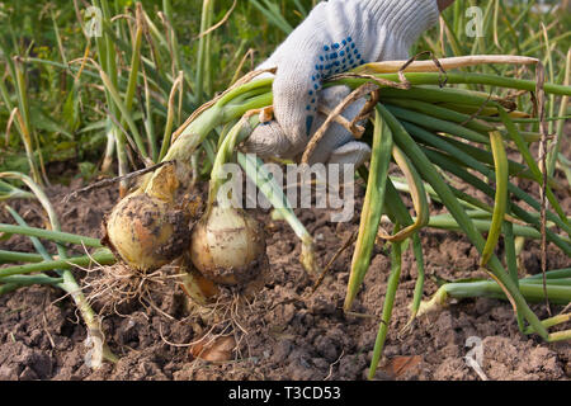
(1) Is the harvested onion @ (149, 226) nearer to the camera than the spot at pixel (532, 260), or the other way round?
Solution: Looking at the spot at pixel (532, 260) and the harvested onion @ (149, 226), what sits nearer the lens is the harvested onion @ (149, 226).
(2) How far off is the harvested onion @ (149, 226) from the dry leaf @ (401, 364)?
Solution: As the crow flies, the dry leaf @ (401, 364) to the harvested onion @ (149, 226) is 26.6 centimetres.
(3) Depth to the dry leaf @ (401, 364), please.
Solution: The dry leaf @ (401, 364) has a depth from the camera of 88.6 centimetres.
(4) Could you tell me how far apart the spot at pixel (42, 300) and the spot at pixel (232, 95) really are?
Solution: The segment joining the spot at pixel (42, 300) and the spot at pixel (232, 95) has a length of 30.3 centimetres.
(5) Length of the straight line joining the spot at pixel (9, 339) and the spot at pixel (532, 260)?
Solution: The segment joining the spot at pixel (9, 339) and the spot at pixel (532, 260) has a length of 56.7 centimetres.
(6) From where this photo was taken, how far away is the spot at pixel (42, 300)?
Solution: Relative to the camera, the spot at pixel (42, 300) sits at a depth of 99.1 centimetres.
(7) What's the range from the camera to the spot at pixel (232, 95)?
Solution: The camera depth at the spot at pixel (232, 95) is 88.7 centimetres.
